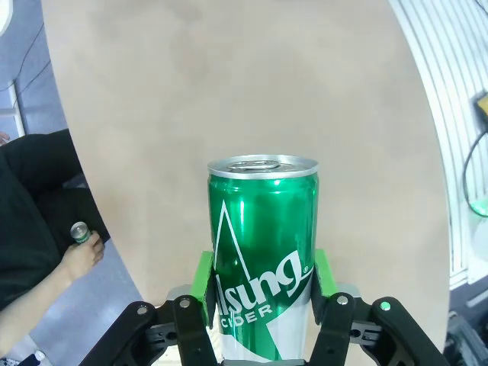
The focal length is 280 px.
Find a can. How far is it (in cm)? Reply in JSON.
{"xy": [263, 196], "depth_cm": 10.6}
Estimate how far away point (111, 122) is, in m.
0.429
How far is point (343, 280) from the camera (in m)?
0.438
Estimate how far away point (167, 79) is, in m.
0.400
